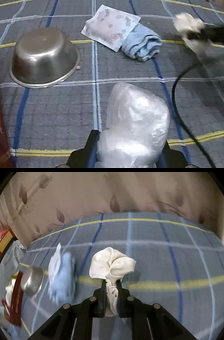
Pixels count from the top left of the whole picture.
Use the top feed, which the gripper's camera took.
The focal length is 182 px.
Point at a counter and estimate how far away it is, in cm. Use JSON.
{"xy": [58, 119], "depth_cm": 21.7}
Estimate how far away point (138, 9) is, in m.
0.451
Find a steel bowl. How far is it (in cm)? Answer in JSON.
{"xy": [45, 59], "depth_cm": 24.3}
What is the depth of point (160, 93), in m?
0.266
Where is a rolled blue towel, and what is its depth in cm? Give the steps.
Pixel: (144, 45)
Edge pixels: (128, 34), (154, 55)
Size in the image = √((154 − 128)² + (55 − 34)²) = 33 px
Physical size ≈ 5.9 cm
Distance = focal length × physical size ÷ size in the image = 182 × 5.9 ÷ 33 = 32.5 cm
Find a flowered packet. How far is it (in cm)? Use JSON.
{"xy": [113, 26], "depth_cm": 32.2}
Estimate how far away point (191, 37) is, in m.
0.320
